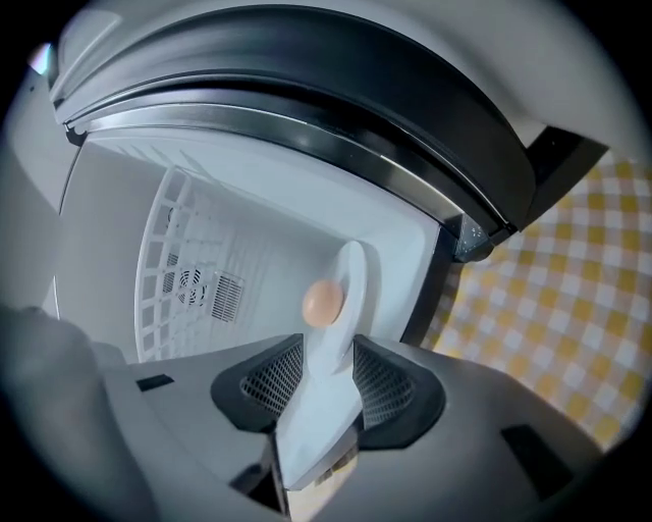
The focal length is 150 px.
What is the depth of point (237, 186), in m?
0.12
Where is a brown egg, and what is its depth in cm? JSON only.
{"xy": [324, 298], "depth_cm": 14.6}
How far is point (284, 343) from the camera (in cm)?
9.1
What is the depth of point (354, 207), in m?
0.10
